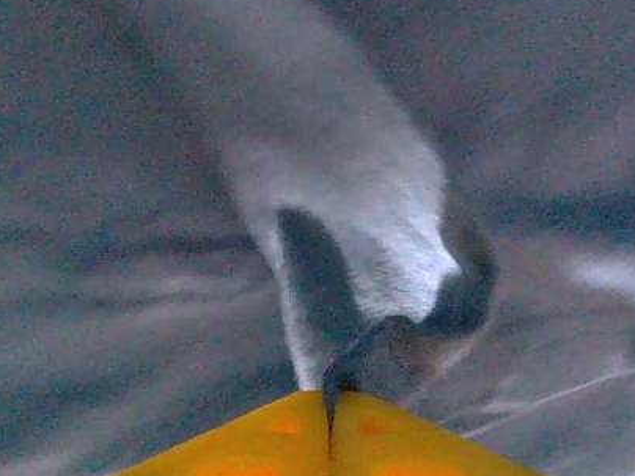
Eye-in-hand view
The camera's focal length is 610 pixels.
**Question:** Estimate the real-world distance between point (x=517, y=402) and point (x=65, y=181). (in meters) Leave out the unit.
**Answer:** 0.119

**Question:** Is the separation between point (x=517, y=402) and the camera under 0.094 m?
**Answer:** No.

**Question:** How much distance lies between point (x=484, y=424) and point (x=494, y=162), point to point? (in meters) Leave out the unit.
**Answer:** 0.067

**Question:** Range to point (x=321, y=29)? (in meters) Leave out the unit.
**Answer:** 0.117

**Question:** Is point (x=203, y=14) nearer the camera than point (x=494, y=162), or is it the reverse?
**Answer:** point (x=203, y=14)

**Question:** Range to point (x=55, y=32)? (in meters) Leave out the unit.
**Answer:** 0.117

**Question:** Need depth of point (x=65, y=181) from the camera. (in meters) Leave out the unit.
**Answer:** 0.131

